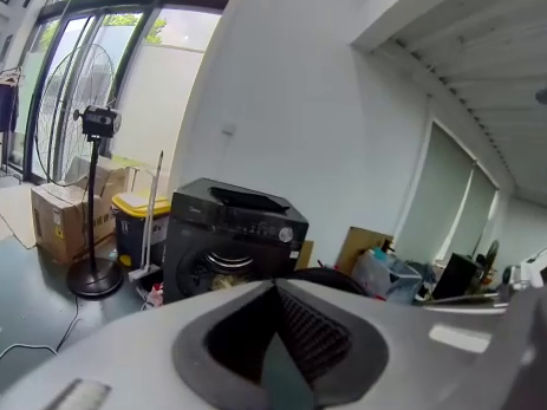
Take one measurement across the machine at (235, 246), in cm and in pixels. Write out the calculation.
Real size ~ 57.6 cm
Edges: (166, 237), (298, 255)
Apparent size = sqrt((298 - 166)**2 + (255 - 237)**2) = 133 px
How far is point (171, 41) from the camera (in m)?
1.355
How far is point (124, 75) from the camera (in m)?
1.332
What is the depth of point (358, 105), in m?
1.406
